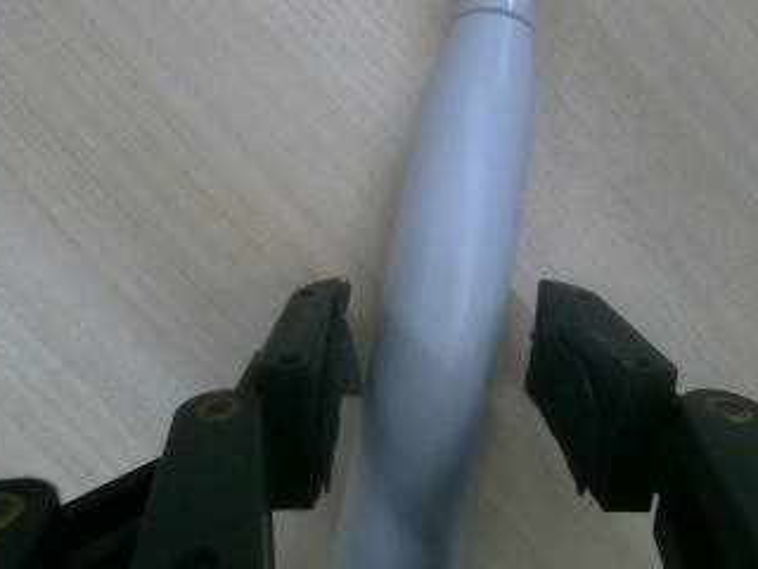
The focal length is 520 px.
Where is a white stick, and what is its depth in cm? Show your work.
Position in the image: (465, 183)
Edges: (387, 275), (506, 296)
Span in the image = √((506 - 387)² + (296 - 275)²) = 121 px
True span ≈ 2.4 cm
Depth = focal length × true span / span in the image = 520 × 2.4 / 121 = 10.3 cm
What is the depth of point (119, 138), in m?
0.118
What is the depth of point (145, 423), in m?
0.122
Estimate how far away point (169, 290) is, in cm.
12.1
